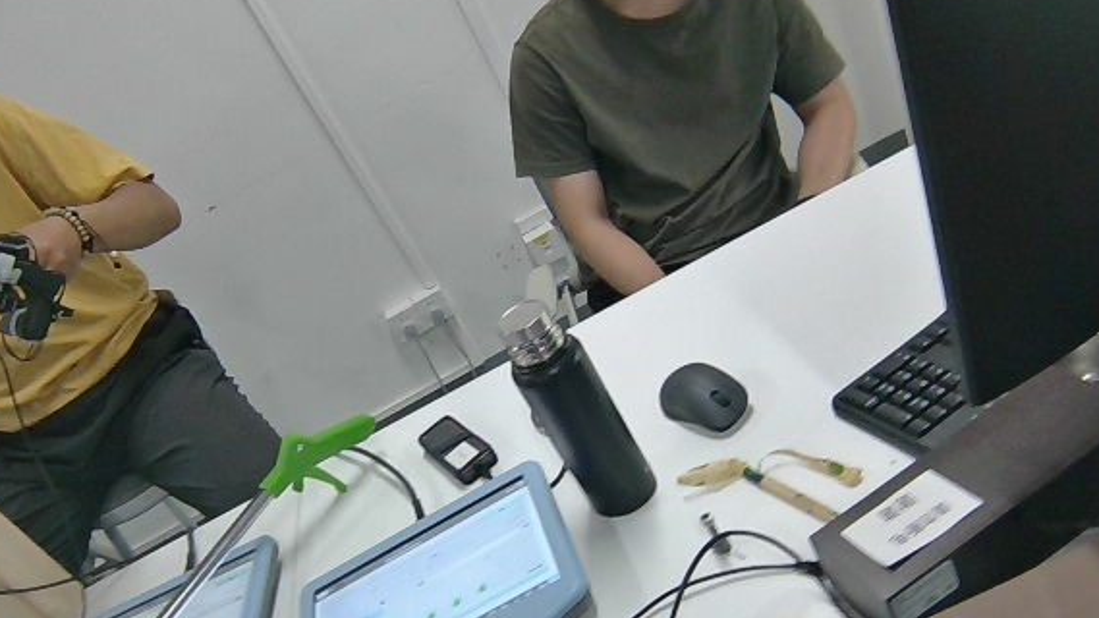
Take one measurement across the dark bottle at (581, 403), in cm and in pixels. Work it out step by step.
Real span ≈ 6.5 cm
Opposite edges: (540, 426), (605, 391)
Span in the image = sqrt((605 - 540)^2 + (426 - 391)^2) = 74 px
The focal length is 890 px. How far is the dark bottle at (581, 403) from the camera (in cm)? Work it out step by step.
Depth = focal length * real span / span in the image = 890 * 6.5 / 74 = 78.2 cm
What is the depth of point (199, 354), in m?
1.542
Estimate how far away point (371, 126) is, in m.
2.189
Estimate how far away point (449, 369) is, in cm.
255.3
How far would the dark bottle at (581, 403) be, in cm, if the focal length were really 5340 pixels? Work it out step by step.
Depth = focal length * real span / span in the image = 5340 * 6.5 / 74 = 469.1 cm
